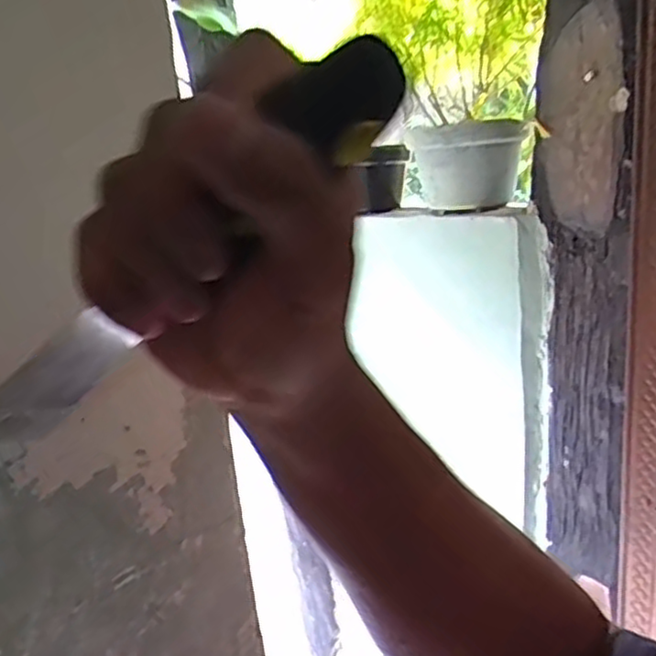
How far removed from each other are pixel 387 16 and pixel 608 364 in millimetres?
678

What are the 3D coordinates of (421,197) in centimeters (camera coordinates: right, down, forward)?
(18.0, -25.0, 135.8)

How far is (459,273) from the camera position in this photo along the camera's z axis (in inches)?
50.38

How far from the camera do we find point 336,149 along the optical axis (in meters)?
0.182

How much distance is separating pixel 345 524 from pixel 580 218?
0.984 m

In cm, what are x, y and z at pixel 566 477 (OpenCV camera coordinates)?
(44.3, 27.8, 131.0)

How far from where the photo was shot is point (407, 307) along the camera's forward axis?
135.5 cm

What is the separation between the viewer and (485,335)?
1309 mm

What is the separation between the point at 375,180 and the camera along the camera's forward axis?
1399 mm

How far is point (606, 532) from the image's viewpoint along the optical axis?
1.272m

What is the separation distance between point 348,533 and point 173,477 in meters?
0.102

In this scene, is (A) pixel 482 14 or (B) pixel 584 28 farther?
(A) pixel 482 14

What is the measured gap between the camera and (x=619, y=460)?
120.6 centimetres

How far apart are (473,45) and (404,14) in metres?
0.148

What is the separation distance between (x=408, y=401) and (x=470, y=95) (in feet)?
1.971

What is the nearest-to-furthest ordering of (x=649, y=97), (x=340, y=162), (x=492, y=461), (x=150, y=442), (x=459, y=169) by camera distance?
1. (x=340, y=162)
2. (x=150, y=442)
3. (x=649, y=97)
4. (x=459, y=169)
5. (x=492, y=461)

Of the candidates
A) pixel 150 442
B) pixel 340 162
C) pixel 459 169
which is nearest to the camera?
pixel 340 162

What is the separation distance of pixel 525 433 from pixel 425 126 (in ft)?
2.006

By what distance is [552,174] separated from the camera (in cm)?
112.9

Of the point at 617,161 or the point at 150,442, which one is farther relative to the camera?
the point at 617,161

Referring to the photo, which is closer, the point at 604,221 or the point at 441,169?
the point at 604,221

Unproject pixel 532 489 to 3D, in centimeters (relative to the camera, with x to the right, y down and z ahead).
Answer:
(40.3, 31.9, 138.9)

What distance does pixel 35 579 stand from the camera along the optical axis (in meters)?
0.286
